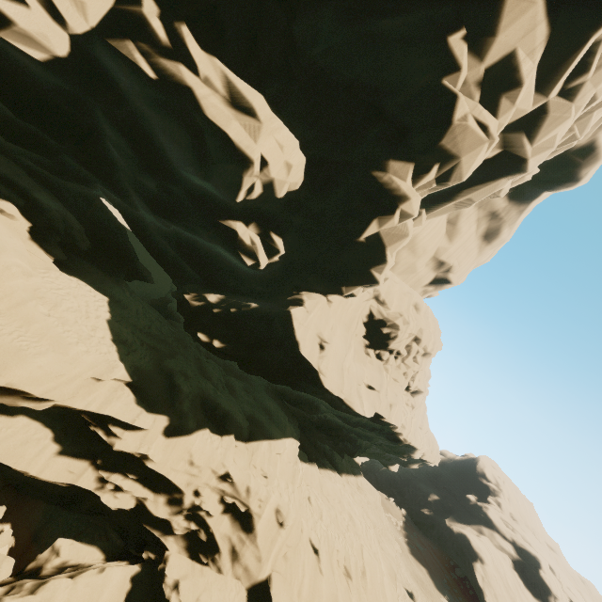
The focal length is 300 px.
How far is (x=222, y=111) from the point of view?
9648mm

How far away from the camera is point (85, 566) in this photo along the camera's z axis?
10648 millimetres

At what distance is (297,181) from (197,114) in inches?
169

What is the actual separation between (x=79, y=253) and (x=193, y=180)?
785 centimetres

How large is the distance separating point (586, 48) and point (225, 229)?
1677 cm

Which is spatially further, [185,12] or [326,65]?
[326,65]

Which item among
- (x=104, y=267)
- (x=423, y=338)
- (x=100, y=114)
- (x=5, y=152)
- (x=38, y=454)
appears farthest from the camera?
(x=423, y=338)

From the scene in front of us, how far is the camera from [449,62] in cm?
1138

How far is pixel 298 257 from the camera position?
17.0 m

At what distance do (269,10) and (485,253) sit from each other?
29503mm

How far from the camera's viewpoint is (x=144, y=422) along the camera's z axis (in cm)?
1146

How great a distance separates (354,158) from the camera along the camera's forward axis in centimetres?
1328

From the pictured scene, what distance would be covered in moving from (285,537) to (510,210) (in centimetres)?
3056

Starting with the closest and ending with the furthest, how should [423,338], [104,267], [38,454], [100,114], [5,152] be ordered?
[38,454] < [100,114] < [5,152] < [104,267] < [423,338]

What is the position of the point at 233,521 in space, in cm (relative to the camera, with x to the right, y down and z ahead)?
(-293, 962, 1312)

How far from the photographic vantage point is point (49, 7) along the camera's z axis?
8.38m

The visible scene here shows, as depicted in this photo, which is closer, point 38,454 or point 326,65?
point 38,454

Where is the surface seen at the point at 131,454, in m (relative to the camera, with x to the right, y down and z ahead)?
(-6.32, 5.73, 11.21)

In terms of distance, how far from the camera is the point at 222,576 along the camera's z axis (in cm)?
1204

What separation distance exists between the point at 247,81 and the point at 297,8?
11.5 ft

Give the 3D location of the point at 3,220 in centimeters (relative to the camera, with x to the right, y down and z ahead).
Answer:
(-1134, -306, 1146)

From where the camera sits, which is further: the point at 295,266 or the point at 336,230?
the point at 295,266

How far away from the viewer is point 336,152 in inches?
520
